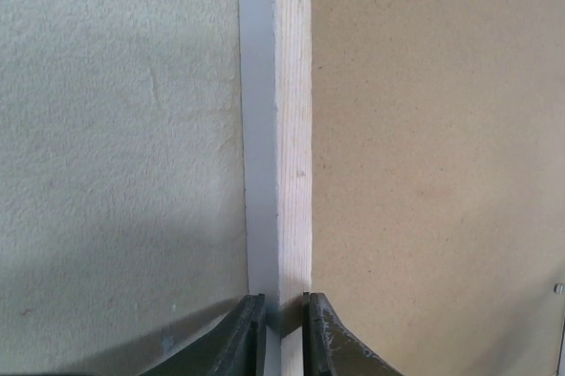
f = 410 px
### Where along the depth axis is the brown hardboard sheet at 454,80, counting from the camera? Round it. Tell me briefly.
Around 9 inches.

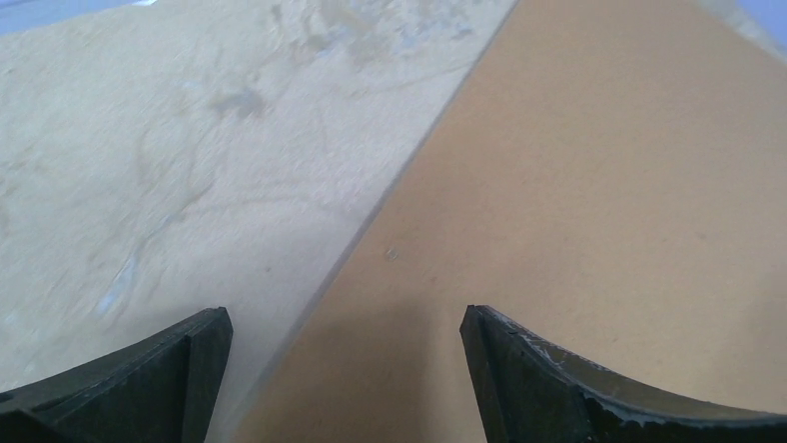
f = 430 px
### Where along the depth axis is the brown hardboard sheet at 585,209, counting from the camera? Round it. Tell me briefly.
Around 9 inches.

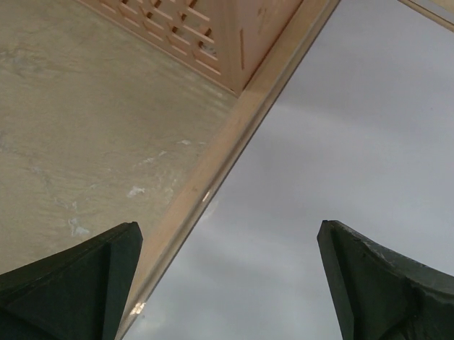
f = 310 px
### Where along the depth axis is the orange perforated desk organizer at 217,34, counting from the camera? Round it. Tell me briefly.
Around 6 inches.

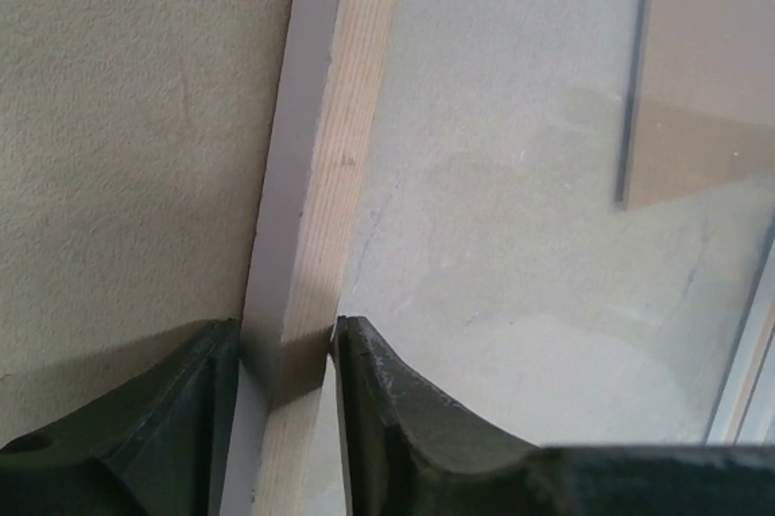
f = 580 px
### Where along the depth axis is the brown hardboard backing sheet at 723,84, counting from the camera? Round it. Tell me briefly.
Around 10 inches.

